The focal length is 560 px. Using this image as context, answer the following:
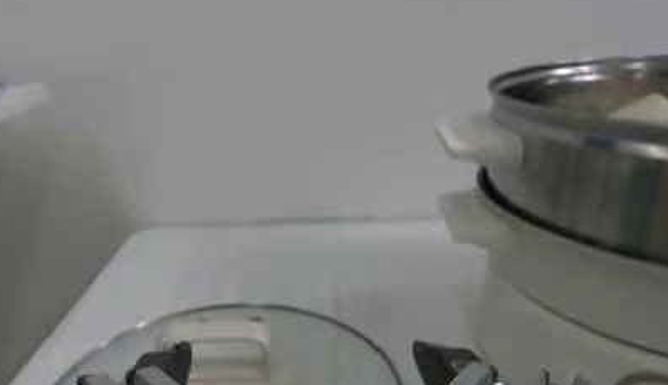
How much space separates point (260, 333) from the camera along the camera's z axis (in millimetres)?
390

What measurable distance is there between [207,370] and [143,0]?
47.4cm

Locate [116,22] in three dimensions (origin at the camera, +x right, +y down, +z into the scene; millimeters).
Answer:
(-269, -209, 669)

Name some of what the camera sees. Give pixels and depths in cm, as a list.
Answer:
- lid [222,370]: 39.0 cm

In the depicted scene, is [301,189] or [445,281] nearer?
[445,281]

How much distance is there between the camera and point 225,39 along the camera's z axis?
68.1 centimetres

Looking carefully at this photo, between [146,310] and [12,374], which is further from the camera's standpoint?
[12,374]

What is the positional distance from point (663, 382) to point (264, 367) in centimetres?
24.4

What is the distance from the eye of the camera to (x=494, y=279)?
0.422 m

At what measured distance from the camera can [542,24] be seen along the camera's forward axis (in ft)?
2.261

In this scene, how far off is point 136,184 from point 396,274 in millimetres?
373

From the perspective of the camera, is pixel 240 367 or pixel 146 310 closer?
pixel 240 367

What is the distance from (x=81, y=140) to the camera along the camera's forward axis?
711 millimetres

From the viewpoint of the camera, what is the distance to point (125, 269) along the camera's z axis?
2.062 feet

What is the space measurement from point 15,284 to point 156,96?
0.364m

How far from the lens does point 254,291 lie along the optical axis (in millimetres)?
579

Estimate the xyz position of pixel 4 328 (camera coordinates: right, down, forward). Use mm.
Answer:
(-510, 209, 791)

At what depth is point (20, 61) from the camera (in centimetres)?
67.7
